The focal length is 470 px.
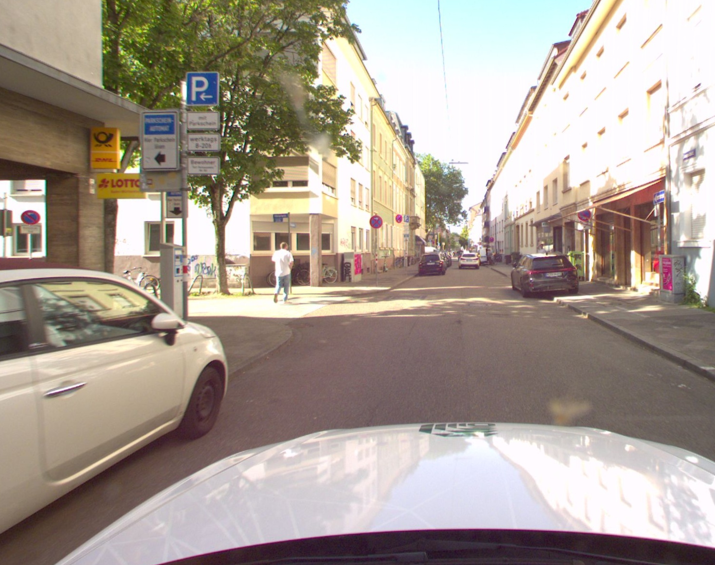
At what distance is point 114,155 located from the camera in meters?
8.27

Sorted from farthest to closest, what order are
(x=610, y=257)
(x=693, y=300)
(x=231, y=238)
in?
1. (x=231, y=238)
2. (x=610, y=257)
3. (x=693, y=300)

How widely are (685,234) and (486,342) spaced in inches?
288

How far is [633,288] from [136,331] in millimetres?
14889

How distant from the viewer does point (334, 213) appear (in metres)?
22.4

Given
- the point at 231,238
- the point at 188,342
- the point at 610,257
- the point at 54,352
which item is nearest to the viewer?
the point at 54,352

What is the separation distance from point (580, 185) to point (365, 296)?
1207 centimetres

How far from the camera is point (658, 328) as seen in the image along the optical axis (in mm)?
7569

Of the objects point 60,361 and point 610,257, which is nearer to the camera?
point 60,361

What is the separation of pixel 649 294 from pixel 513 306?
4.45m

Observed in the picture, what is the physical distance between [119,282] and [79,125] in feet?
19.4

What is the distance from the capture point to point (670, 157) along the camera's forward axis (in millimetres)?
11093

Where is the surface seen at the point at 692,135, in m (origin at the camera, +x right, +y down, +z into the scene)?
(8.23, -3.55, 9.87)

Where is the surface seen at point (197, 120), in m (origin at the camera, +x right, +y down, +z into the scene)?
(-1.84, -1.93, 5.96)

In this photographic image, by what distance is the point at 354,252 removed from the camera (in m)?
23.6

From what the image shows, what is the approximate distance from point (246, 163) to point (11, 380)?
553 inches

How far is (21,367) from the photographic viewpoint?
2.75 m

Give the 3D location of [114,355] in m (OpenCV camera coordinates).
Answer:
(-1.45, 0.43, 3.31)

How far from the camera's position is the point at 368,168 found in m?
30.7

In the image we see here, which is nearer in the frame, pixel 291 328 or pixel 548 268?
pixel 291 328

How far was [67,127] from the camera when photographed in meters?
7.91

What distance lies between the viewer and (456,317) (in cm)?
1020
